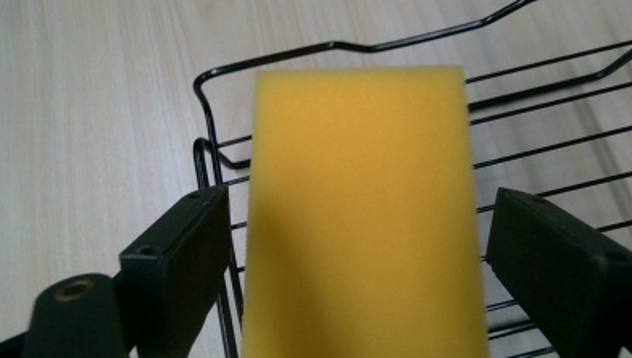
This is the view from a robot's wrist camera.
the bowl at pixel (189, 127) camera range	not found
camera distance the point at (116, 86) minus the yellow sponge at pixel (360, 220)	0.096 meters
